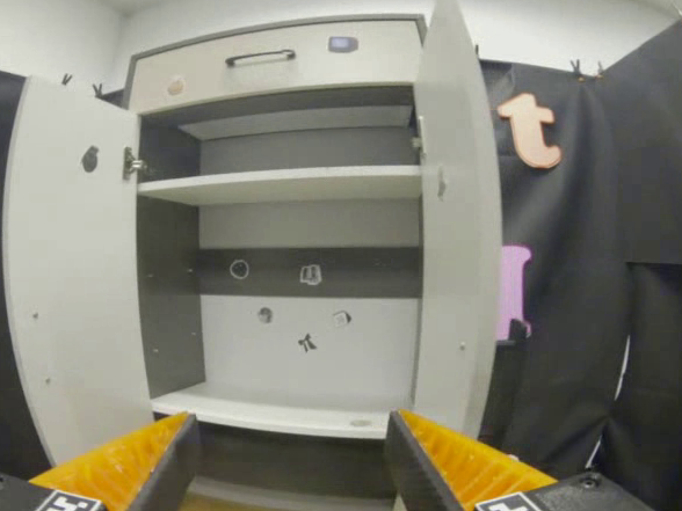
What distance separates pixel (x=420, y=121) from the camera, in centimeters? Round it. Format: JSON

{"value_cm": 49}

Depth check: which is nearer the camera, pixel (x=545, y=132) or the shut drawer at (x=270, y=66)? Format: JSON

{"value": "shut drawer at (x=270, y=66)"}

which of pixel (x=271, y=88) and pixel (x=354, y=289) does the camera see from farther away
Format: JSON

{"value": "pixel (x=354, y=289)"}

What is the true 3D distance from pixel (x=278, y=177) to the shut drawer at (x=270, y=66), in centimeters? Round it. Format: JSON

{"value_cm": 22}

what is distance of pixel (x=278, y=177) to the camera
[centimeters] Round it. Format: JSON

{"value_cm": 54}

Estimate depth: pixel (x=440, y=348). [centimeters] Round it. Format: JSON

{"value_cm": 39}

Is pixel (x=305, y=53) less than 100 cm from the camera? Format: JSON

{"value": true}

